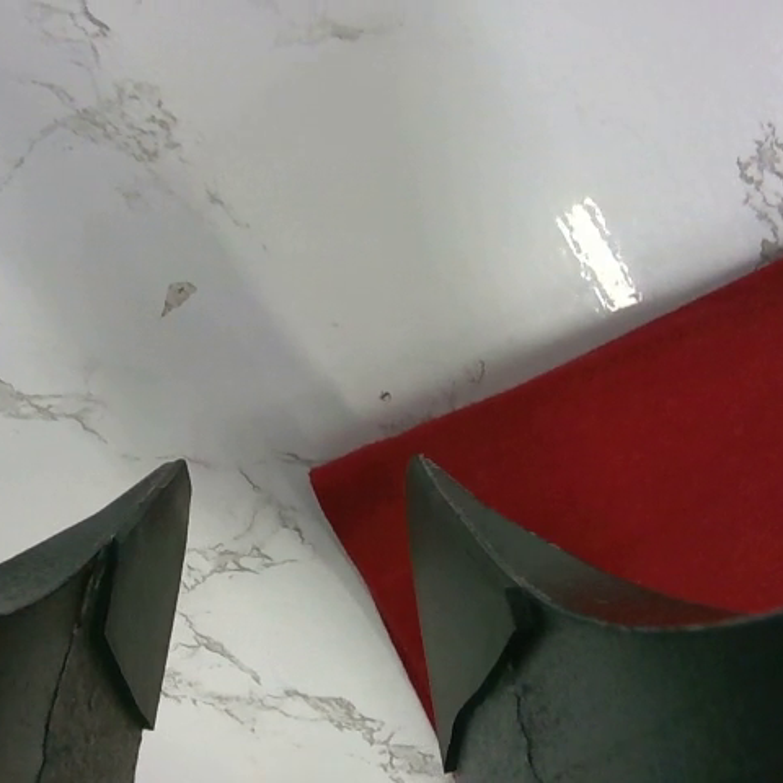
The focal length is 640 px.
* **sideways alignment to the red cloth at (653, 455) (centimeters):** 9.8 right
* **forward distance from the gripper tips along the tool axis to the red cloth (centimeters):** 1.7
